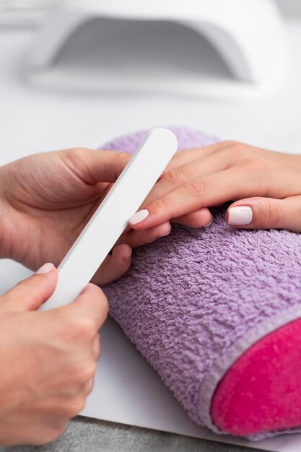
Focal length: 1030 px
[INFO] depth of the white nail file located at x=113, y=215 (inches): 25
